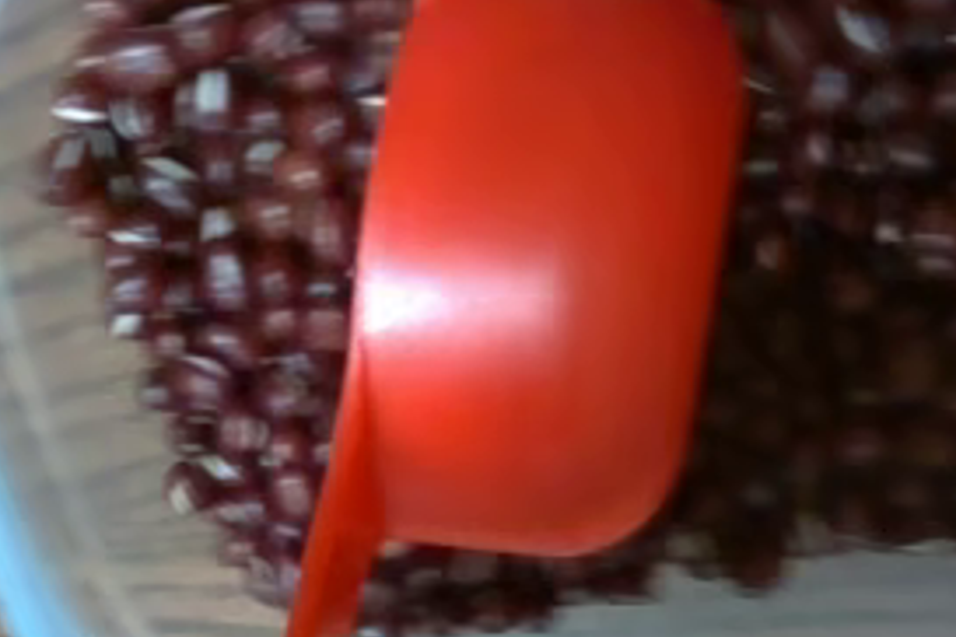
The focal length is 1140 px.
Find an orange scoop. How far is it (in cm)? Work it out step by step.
Location: (558, 145)
Opposite edges: (347, 382), (684, 444)
Span in pixels = sqrt((684 - 347)^2 + (444 - 382)^2) = 343 px
Physical span: about 3.0 cm
Depth = focal length * physical span / span in pixels = 1140 * 3.0 / 343 = 10.0 cm
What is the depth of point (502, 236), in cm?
9.1
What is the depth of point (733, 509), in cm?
12.9
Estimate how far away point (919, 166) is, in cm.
11.5
